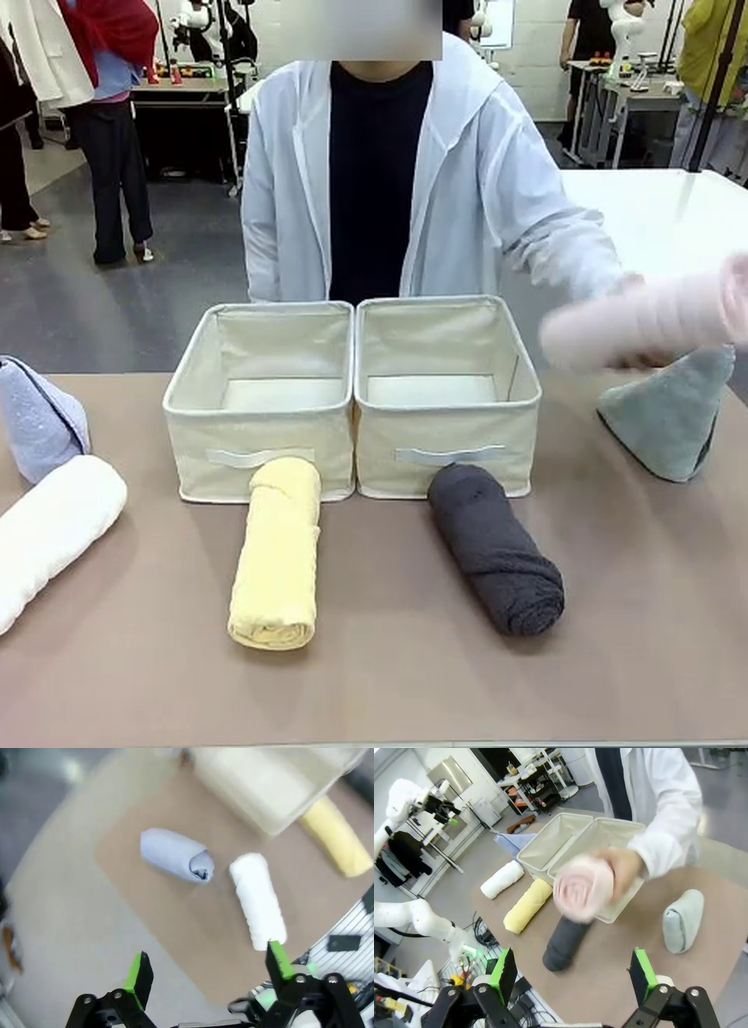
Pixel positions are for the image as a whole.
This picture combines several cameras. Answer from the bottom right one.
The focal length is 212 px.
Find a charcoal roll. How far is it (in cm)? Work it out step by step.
Position in the image: (564, 944)
Edge pixels: (551, 935), (577, 949)
Apparent span = √((577 - 551)² + (949 - 935)²) = 30 px
True span ≈ 8.5 cm
Distance from the camera = focal length · true span / apparent span = 212 · 8.5 / 30 = 60.1 cm
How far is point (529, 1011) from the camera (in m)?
0.696
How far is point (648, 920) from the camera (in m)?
0.559
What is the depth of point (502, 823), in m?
3.908
